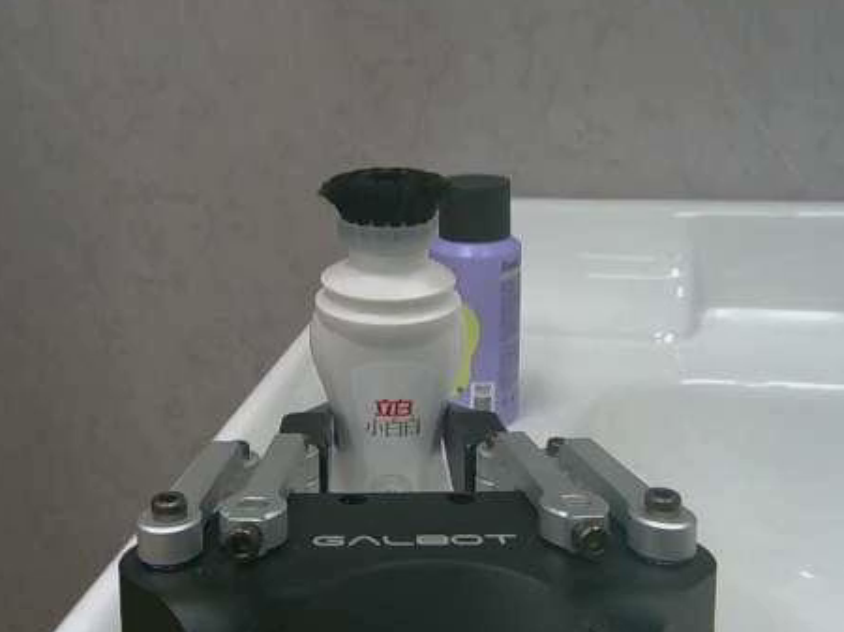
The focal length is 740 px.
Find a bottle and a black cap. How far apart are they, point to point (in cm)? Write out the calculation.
Bottle: at (475, 244), depth ≈ 33.8 cm
Black cap: at (475, 203), depth ≈ 33.3 cm
Gap in the image plane ≈ 1.9 cm
Depth gap = 33.8 - 33.3 = 0.5 cm
Total distance = √(gap in the image plane² + depth gap²) = √(1.9² + 0.5²) = 2.0 cm
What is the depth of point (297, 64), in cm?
53.9
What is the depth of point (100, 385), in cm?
68.5
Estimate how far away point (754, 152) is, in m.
0.47
